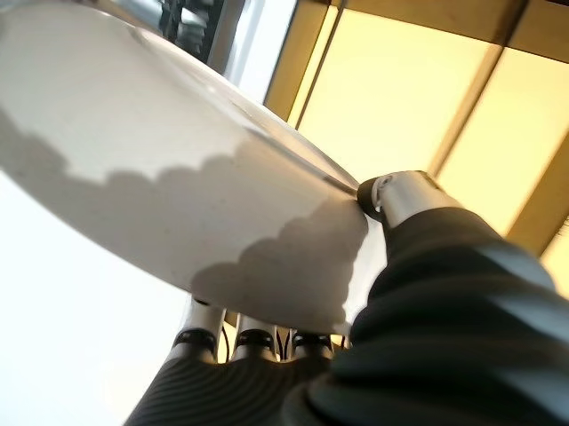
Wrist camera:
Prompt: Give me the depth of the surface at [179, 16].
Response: 31.7 centimetres

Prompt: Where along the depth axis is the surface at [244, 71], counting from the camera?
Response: 35.2 centimetres

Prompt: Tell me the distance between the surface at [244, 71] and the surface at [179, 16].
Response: 9.1 centimetres

